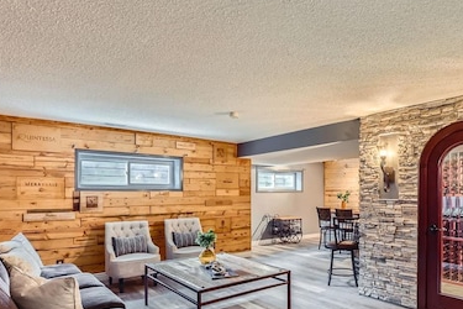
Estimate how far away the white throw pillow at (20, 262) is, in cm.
246.9
